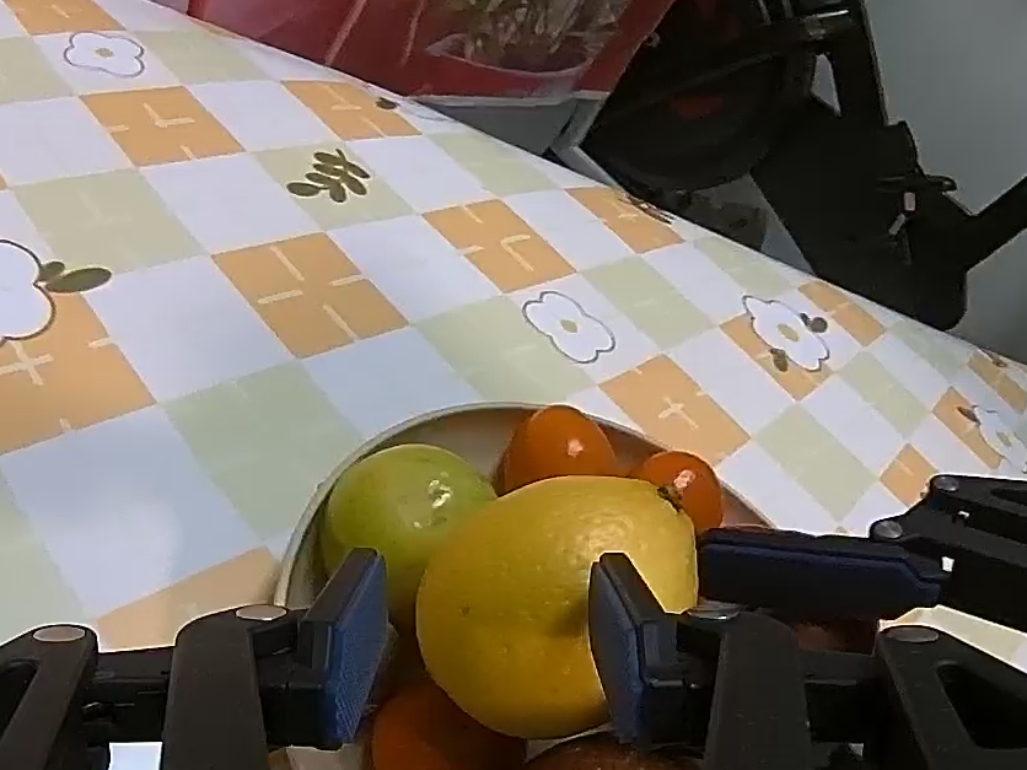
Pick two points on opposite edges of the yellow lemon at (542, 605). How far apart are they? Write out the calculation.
Physical span ≈ 5.9 cm
Edges: (463, 710), (638, 480)
Span in pixels = √((638 − 463)² + (710 − 480)²) = 289 px
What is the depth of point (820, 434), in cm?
41.2
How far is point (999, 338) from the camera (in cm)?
143.8
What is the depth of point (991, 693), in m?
0.078
